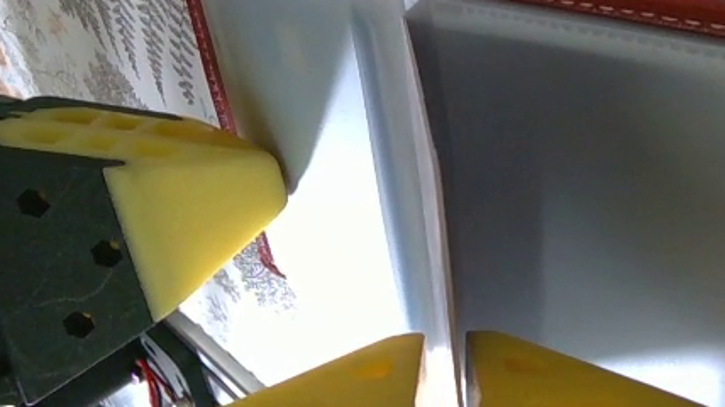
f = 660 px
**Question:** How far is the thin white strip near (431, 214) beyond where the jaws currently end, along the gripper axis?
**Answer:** 39 millimetres

